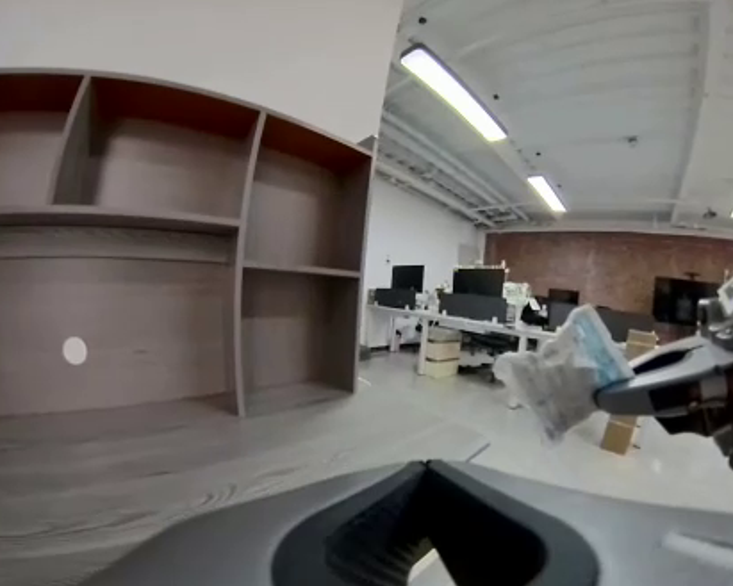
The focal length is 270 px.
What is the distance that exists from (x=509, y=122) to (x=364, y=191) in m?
2.932

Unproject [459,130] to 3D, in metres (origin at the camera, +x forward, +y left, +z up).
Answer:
(2.879, -1.022, 1.960)

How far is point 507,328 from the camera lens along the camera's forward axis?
222.9 cm

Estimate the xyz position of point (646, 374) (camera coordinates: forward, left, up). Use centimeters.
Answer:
(13.8, -22.2, -5.9)

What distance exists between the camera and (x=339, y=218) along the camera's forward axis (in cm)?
68.3

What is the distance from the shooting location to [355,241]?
0.627m

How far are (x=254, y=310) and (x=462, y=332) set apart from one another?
3260mm

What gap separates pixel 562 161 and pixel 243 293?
157.92 inches

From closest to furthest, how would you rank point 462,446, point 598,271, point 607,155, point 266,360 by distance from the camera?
point 462,446 < point 266,360 < point 607,155 < point 598,271

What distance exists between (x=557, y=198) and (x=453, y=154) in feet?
5.394

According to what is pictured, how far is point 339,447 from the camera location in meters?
0.372

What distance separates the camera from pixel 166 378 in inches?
19.15

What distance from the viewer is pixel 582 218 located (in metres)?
4.109

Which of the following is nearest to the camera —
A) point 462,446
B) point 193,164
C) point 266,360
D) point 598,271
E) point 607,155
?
point 462,446

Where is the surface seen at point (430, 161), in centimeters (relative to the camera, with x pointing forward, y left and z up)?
(355.9, -84.0, 186.5)

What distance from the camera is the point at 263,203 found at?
0.593 metres

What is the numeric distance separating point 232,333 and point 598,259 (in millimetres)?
5628

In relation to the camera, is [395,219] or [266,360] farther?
[395,219]

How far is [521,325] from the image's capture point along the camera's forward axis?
7.290 feet

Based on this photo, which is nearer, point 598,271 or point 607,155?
point 607,155

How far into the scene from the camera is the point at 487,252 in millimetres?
5829

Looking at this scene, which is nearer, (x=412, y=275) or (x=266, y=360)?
(x=266, y=360)

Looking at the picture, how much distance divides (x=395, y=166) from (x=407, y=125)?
1169 millimetres
